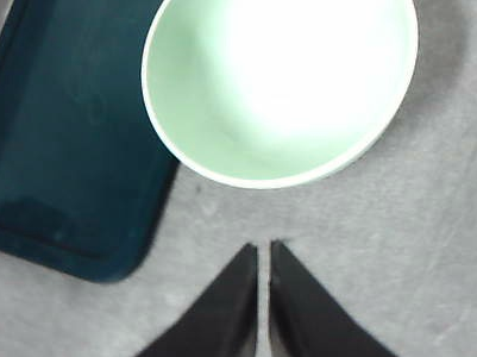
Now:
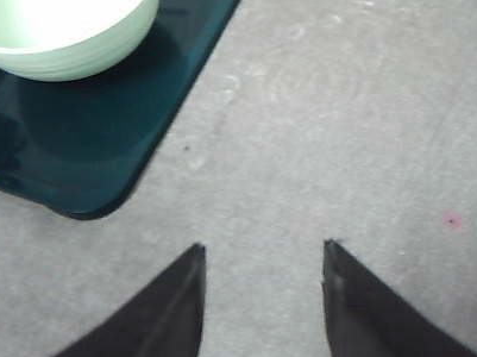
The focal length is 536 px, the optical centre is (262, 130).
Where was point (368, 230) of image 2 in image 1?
[400, 278]
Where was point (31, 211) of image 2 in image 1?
[61, 276]
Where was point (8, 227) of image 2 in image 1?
[44, 296]
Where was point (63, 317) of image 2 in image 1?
out of view
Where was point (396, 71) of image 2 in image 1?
[426, 58]
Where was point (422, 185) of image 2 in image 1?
[463, 215]
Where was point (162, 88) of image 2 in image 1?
hidden
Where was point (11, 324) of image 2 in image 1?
out of view
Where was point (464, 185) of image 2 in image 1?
out of view
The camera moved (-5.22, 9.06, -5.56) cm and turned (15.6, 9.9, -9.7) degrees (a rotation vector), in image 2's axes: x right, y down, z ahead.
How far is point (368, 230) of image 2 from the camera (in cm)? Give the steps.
Match in image 1: (400, 278)
Lens distortion: small
With the camera's turn undone = (400, 278) rotated by (-15.6, -9.9, 9.7) degrees = (273, 462)
Parallax in y = 462 − 230 = 232 px
Pixels from centre = 462 − 130 = 332 px
Depth = (focal length × move down − pixels from centre × move ahead) ÷ parallax = (536 × 9.06 − 332 × (-5.56)) ÷ 232 = (4856.16 − (-1845.92)) ÷ 232 = 6702.08 ÷ 232 = 28.9 cm
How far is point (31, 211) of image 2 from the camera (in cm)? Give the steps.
Match in image 1: (61, 276)
Lens distortion: small
With the camera's turn undone = (61, 276) rotated by (-15.6, -9.9, 9.7) degrees = (-128, 418)
Parallax in y = 418 − 211 = 207 px
Pixels from centre = 418 − 130 = 288 px
Depth = (focal length × move down − pixels from centre × move ahead) ÷ parallax = (536 × 9.06 − 288 × (-5.56)) ÷ 207 = (4856.16 − (-1601.28)) ÷ 207 = 6457.44 ÷ 207 = 31.2 cm
